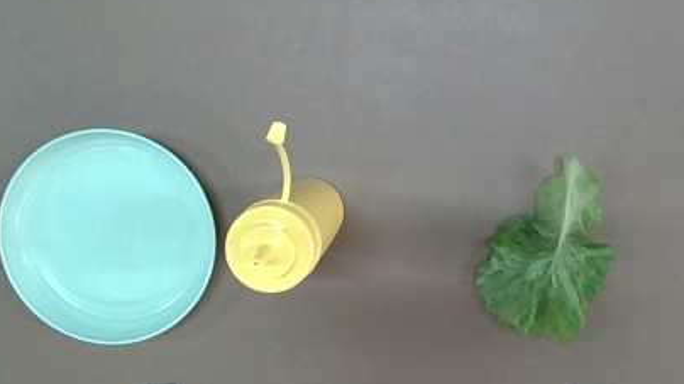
The longest visible dimension of the green lettuce leaf at pixel (542, 271) is 6.1 inches.
A straight line from the green lettuce leaf at pixel (542, 271) to the yellow squeeze bottle at pixel (275, 242) would be 10.4 inches long.
Checking the green lettuce leaf at pixel (542, 271) against the yellow squeeze bottle at pixel (275, 242), the one with less depth is the yellow squeeze bottle.
The green lettuce leaf at pixel (542, 271) is roughly 4.2 inches across.
